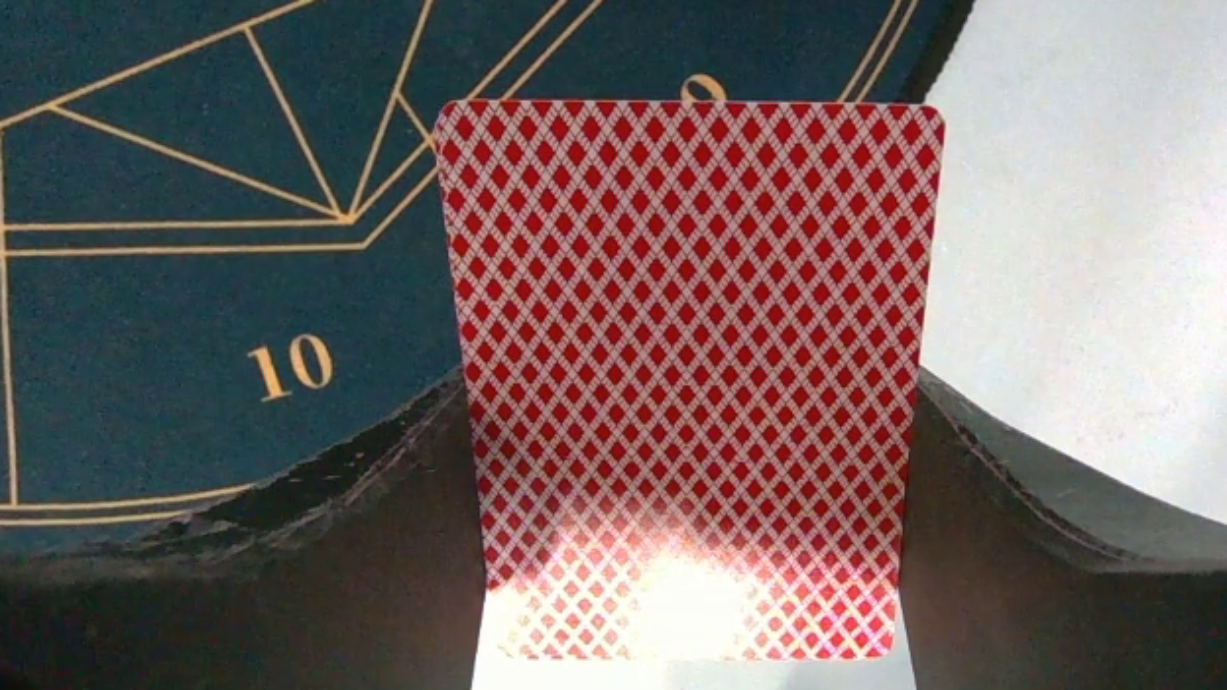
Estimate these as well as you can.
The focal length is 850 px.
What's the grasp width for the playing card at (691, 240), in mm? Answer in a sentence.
A gripper closing on the playing card at (691, 240) needs an opening of about 61 mm.
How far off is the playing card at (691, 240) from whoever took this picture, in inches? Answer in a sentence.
In this image, the depth of the playing card at (691, 240) is roughly 4.3 in.
